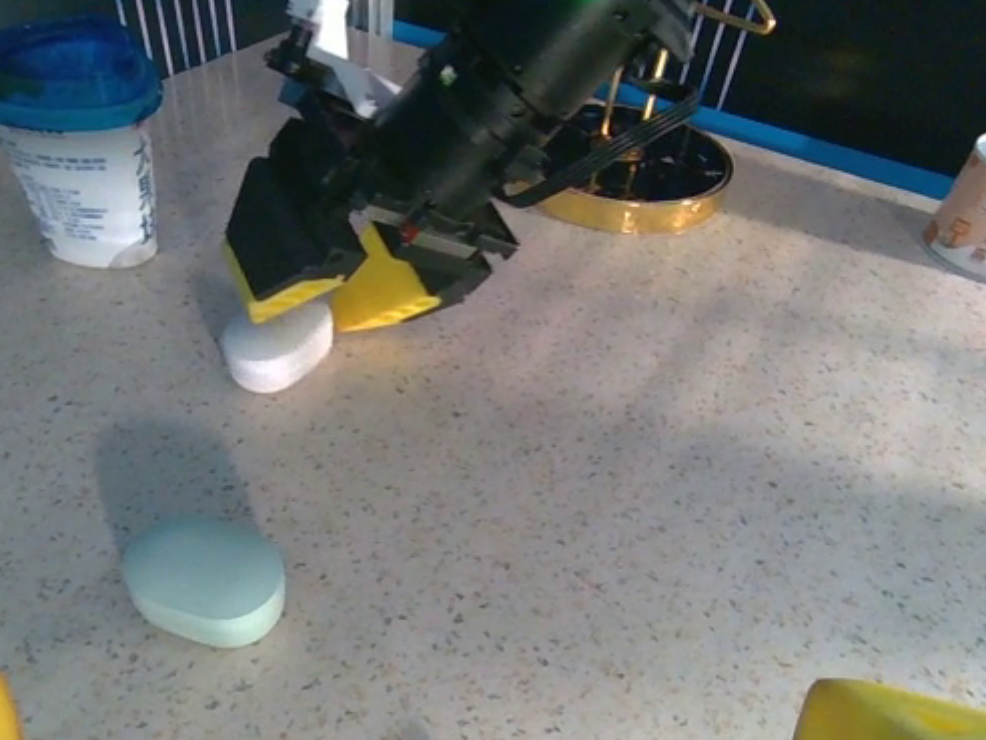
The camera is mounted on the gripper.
**Question:** On the screen, to get to the blue-lidded cup, which vertical direction does the pale green case @ (205, 580) need to take?
**Answer:** Up

**Question:** Is the pale green case @ (205, 580) too wide for the fingers, given they open to 1 inch?
**Answer:** Yes

